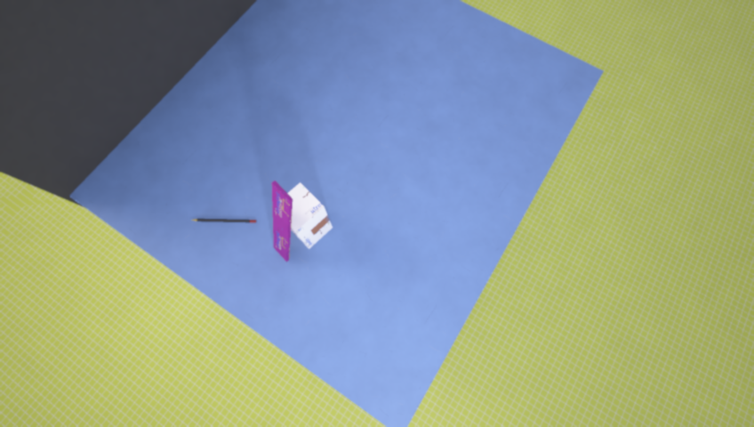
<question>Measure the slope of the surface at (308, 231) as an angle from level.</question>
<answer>About 90°</answer>
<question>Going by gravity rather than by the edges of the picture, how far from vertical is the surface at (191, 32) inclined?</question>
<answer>About 0°</answer>
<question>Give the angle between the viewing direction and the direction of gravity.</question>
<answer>About 17°</answer>
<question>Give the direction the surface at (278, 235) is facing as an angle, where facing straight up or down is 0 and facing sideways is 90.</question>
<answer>About 72°</answer>
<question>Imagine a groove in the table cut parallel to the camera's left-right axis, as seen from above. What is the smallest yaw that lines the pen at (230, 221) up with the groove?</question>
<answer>About 1°</answer>
